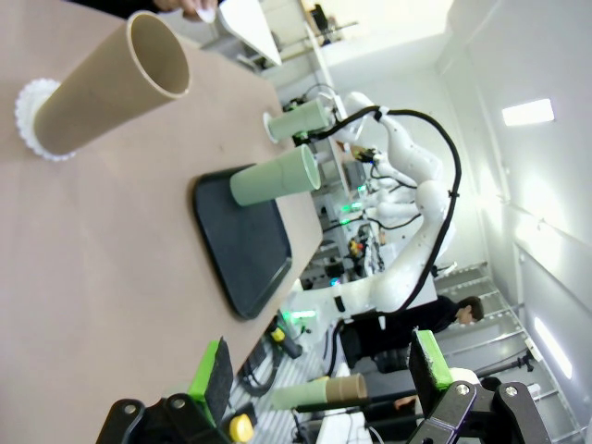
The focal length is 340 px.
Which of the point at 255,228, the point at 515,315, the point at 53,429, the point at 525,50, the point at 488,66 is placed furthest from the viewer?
the point at 515,315

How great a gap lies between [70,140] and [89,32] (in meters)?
0.21

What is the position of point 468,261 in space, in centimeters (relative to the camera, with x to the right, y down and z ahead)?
(275.0, 54.2, 488.0)

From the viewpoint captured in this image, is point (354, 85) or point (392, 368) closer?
point (392, 368)

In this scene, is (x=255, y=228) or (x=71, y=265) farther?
(x=255, y=228)

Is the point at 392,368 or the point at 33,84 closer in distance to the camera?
the point at 33,84

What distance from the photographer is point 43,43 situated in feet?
0.88

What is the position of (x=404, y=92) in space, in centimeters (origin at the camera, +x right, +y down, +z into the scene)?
(157.3, -196.2, 444.6)

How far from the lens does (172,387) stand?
1.177 feet

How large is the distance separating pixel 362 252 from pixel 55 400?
247.9cm

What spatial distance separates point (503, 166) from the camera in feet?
11.81

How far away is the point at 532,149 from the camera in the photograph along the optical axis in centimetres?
283.2

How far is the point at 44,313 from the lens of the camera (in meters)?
0.23

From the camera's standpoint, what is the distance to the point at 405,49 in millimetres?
3685

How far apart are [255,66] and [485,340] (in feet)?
15.98

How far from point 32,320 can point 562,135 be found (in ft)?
11.17

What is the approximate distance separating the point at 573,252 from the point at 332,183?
2510mm

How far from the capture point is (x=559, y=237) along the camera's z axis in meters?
2.72

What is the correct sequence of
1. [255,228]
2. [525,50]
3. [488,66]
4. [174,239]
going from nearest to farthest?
1. [174,239]
2. [255,228]
3. [525,50]
4. [488,66]

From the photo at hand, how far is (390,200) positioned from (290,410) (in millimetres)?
2089

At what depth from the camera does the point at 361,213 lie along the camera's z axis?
2.60 metres

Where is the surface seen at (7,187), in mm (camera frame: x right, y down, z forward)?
(-261, -36, 222)

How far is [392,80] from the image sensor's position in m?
4.45
